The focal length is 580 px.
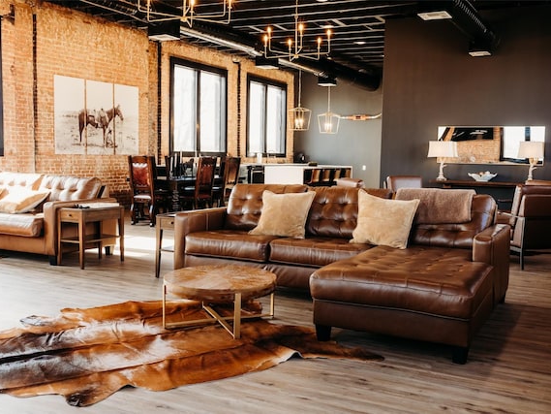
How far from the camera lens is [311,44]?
12962 mm

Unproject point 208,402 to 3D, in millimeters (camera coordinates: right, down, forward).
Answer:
(-320, 937, 2781)

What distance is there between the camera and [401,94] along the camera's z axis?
10.3 meters

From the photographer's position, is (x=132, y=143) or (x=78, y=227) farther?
(x=132, y=143)

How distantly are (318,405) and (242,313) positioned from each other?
1513 millimetres

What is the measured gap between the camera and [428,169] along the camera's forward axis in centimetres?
1018

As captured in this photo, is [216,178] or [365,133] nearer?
[216,178]

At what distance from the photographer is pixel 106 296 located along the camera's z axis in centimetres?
479

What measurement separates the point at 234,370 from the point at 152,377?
437 millimetres

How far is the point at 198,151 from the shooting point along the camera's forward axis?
43.2 ft

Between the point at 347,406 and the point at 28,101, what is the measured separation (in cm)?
812

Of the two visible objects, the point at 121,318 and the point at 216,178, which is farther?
the point at 216,178

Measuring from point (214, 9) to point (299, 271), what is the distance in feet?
21.3

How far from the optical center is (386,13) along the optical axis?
9.70 meters

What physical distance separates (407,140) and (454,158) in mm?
888

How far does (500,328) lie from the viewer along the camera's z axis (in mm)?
4086

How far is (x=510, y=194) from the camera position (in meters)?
9.65

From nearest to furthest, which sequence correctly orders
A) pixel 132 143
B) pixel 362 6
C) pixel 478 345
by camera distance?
1. pixel 478 345
2. pixel 362 6
3. pixel 132 143

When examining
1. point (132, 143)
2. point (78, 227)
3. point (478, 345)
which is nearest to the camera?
point (478, 345)

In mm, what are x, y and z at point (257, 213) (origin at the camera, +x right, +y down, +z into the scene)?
(-176, 65, 5552)

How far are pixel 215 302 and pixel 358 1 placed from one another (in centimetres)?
680

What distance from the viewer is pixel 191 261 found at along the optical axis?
518 cm

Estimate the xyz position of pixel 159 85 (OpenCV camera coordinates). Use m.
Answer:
(-2.36, -2.46, 11.84)
